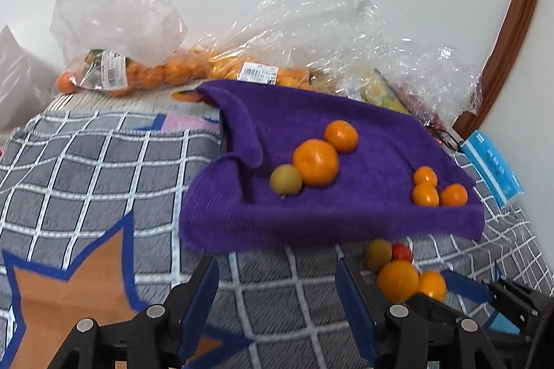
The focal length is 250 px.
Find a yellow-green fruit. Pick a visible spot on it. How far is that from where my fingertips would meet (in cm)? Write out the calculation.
Where the fingertips would meet: pixel (276, 263), depth ≈ 13.1 cm
Yellow-green fruit: pixel (284, 179), depth ≈ 21.0 cm
Ahead = object depth − fingertip depth = 21.0 − 13.1 = 7.9 cm
Right of the fingertips ≈ 0.7 cm
Down from the fingertips ≈ -4.9 cm
Distance = √(ahead² + right² + down²) = √(7.9² + 0.7² + (-4.9)²) = 9.3 cm
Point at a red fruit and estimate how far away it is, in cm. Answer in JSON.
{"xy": [401, 252], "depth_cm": 19.4}
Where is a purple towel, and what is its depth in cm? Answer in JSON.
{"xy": [231, 209], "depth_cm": 15.8}
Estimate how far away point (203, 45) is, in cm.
34.8
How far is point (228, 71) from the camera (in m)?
0.347
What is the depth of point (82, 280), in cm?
12.5
